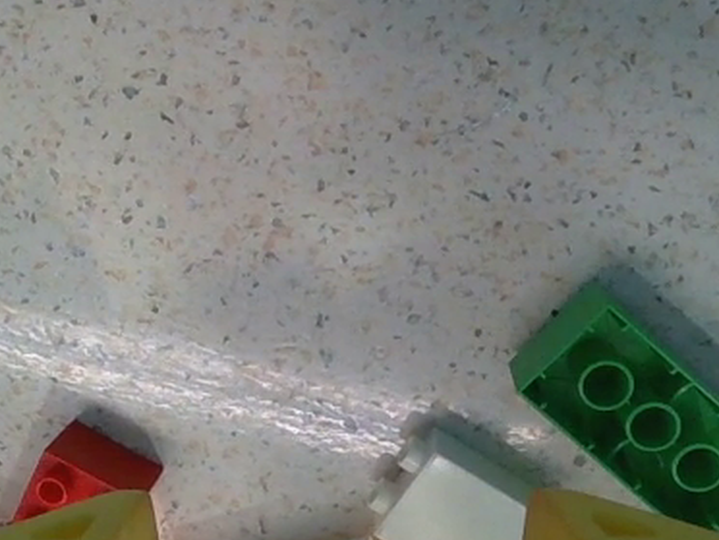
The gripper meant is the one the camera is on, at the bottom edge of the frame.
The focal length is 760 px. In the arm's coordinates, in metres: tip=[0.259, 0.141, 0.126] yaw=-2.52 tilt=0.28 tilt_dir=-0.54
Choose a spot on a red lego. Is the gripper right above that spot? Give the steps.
Red lego: pixel (84, 475)
Where the gripper would land: (384, 286)
Offset right in the picture ≈ -0.083 m
Offset up in the picture ≈ -0.051 m
Picture right, in the arm's axes = (cos(yaw), sin(yaw)) = (cos(-2.52), sin(-2.52)) = (-0.813, -0.582)
Picture up, in the arm's axes = (-sin(yaw), cos(yaw)) = (0.582, -0.813)
Move = offset right × picture right + offset up × picture up = -0.083 × (-0.813, -0.582) + (-0.051) × (0.582, -0.813) = (0.038, 0.090) m
Goal = tip + move = (0.259, 0.141) + (0.038, 0.090) = (0.297, 0.231) m
Distance to move = √(0.038² + 0.090²) = 0.098 m
Lined up (within 0.02 m)? 0.098 ≥ 0.02, so no
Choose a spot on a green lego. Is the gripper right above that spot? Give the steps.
Green lego: pixel (654, 424)
Where the gripper would land: (384, 286)
Offset right in the picture ≈ 0.069 m
Offset up in the picture ≈ -0.030 m
Picture right, in the arm's axes = (cos(yaw), sin(yaw)) = (cos(-2.52), sin(-2.52)) = (-0.813, -0.582)
Picture up, in the arm's axes = (-sin(yaw), cos(yaw)) = (0.582, -0.813)
Move = offset right × picture right + offset up × picture up = 0.069 × (-0.813, -0.582) + (-0.030) × (0.582, -0.813) = (-0.074, -0.016) m
Goal = tip + move = (0.259, 0.141) + (-0.074, -0.016) = (0.185, 0.125) m
Distance to move = √((-0.074)² + (-0.016)²) = 0.076 m
Lined up (within 0.02 m)? 0.076 ≥ 0.02, so no
